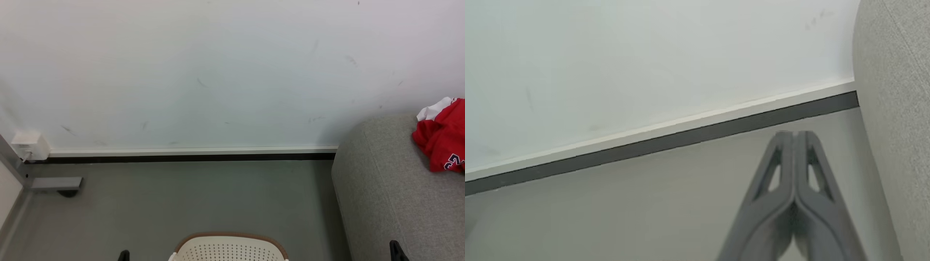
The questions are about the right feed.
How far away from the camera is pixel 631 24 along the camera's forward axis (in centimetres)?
69.1

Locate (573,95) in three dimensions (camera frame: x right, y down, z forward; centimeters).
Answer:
(-23.8, -7.1, 82.4)

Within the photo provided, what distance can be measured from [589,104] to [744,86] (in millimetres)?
317

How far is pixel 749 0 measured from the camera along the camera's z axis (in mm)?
617

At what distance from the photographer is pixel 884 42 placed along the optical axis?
0.330 metres

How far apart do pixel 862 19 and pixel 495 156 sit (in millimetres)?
885

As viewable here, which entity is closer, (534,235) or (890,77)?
(890,77)

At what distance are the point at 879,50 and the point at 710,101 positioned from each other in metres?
0.467

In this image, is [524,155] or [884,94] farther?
[524,155]

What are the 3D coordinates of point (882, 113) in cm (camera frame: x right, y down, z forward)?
(16.4, -1.5, 31.4)

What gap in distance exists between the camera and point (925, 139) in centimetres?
23.5

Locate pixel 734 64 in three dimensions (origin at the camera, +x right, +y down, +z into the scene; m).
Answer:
(0.064, -0.124, 0.708)

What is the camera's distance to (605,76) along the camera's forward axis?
2.558 ft

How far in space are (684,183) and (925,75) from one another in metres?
0.578

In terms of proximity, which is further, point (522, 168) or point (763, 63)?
point (522, 168)

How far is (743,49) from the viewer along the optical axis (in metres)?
0.683

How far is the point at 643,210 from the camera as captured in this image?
0.773 meters

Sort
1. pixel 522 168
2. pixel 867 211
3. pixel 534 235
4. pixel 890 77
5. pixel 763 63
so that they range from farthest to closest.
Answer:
pixel 522 168
pixel 534 235
pixel 763 63
pixel 867 211
pixel 890 77

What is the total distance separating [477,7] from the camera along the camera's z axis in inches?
28.54

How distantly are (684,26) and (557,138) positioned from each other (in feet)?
1.355

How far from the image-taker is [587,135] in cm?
89.6

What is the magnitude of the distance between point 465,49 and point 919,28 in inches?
30.96

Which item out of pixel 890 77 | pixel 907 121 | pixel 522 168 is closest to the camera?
pixel 907 121
